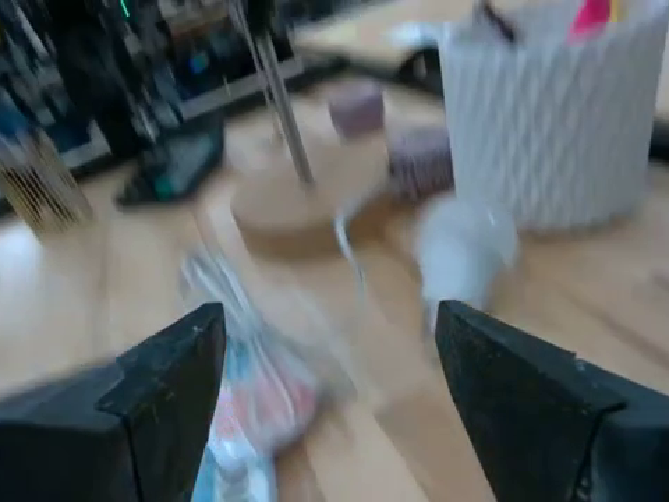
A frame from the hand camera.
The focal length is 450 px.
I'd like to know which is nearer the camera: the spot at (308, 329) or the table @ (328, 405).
the table @ (328, 405)
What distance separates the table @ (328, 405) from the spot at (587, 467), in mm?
about 183 millimetres
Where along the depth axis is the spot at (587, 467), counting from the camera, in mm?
about 66 millimetres
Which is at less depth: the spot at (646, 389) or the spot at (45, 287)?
the spot at (646, 389)
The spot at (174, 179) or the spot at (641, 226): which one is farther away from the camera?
the spot at (174, 179)
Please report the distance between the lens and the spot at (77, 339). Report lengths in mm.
about 335 millimetres
